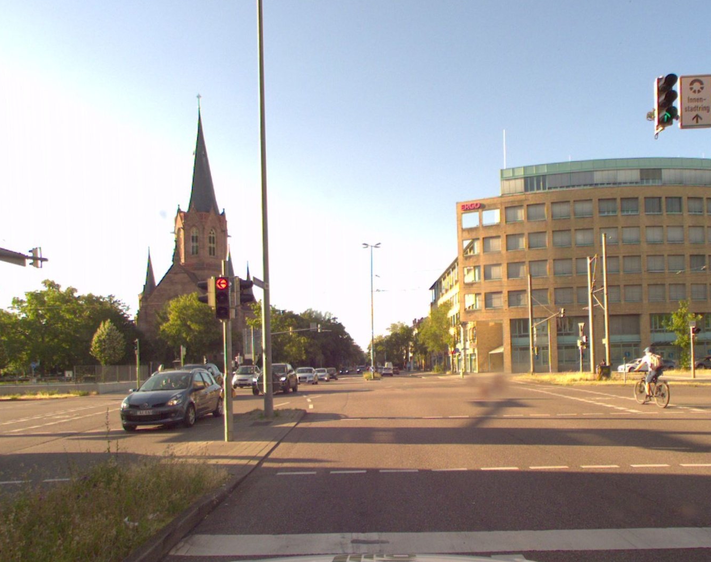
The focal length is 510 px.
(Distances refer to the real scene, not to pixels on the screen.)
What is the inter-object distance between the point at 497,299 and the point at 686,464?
197 feet

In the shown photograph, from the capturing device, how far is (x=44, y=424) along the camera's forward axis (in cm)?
1544

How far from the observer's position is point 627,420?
449 inches

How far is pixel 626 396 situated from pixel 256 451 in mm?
14556

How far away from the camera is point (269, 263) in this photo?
1451 cm

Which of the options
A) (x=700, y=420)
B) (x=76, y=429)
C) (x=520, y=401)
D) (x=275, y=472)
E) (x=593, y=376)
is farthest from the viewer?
(x=593, y=376)

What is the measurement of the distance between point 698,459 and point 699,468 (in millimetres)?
670

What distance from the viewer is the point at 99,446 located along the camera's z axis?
10280 mm

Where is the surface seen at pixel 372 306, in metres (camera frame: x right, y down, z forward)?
(1.96, 2.84, 56.04)

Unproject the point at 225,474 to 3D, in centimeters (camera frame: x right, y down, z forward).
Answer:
(-172, 252, 655)

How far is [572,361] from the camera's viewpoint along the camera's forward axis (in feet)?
203

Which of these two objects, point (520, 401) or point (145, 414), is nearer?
point (145, 414)

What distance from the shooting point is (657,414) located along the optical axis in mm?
12380

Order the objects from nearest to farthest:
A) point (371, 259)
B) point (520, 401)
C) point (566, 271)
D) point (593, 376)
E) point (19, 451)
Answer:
point (19, 451), point (520, 401), point (593, 376), point (371, 259), point (566, 271)

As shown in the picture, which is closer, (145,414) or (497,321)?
(145,414)

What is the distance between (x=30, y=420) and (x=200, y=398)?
26.0ft

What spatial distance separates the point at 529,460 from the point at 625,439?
2.89 m

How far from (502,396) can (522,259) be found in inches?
1926

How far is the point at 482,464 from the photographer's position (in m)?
6.99

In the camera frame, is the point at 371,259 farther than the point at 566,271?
No

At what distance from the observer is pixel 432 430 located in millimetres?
10473

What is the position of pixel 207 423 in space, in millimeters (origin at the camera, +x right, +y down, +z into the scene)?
(-3932, 3753, 13415)

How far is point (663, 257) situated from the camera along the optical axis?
205ft
